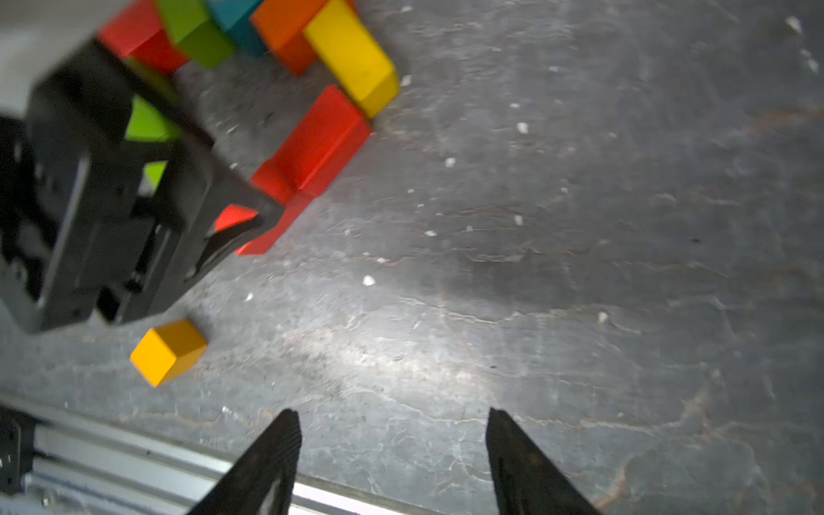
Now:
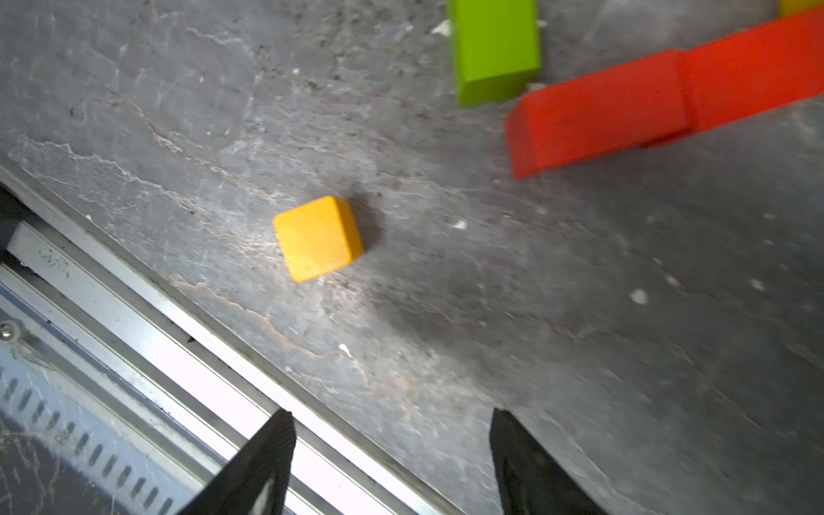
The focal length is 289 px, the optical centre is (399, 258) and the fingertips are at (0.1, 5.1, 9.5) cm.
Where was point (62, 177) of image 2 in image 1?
[46, 388]
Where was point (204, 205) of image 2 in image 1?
[118, 363]
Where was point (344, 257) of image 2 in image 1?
[171, 358]
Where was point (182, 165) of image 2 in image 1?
[100, 346]
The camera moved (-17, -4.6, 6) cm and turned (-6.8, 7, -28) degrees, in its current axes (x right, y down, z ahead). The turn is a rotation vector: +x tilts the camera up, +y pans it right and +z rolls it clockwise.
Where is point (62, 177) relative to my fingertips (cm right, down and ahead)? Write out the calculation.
Match in image 1: (46, 388)
Lens distortion: small
With the camera's turn undone = (46, 388) rotated by (6.8, -7, 28) degrees = (-69, 152)
Shift in x = -69 - 62 = -131 px
Pixels from centre = -69 - 399 = -468 px
Depth = (focal length × move right - pixels from centre × move ahead) / shift = (289 × (-17) - (-468) × 6) / (-131) = (-4913 - (-2808)) / (-131) = -2105 / (-131) = 16.1 cm
Right of the camera ≈ -18.8 cm
Down from the camera ≈ -4.2 cm
Offset = (right, down, depth) - fingertips = (-18.8, -4.2, 16.1) - (0.1, 5.1, 9.5) = (-18.9, -9.3, 6.6) cm
Between the fingers? no
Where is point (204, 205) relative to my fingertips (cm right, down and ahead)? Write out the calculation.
Match in image 1: (118, 363)
Lens distortion: small
With the camera's turn undone = (118, 363) rotated by (6.8, -7, 28) degrees = (32, 168)
Shift in x = 32 - 204 = -172 px
Pixels from centre = 32 - 399 = -367 px
Depth = (focal length × move right - pixels from centre × move ahead) / shift = (289 × (-17) - (-367) × 6) / (-172) = (-4913 - (-2202)) / (-172) = -2711 / (-172) = 15.8 cm
Right of the camera ≈ -10.6 cm
Down from the camera ≈ -2.7 cm
Offset = (right, down, depth) - fingertips = (-10.6, -2.7, 15.8) - (0.1, 5.1, 9.5) = (-10.7, -7.8, 6.3) cm
Between the fingers? no
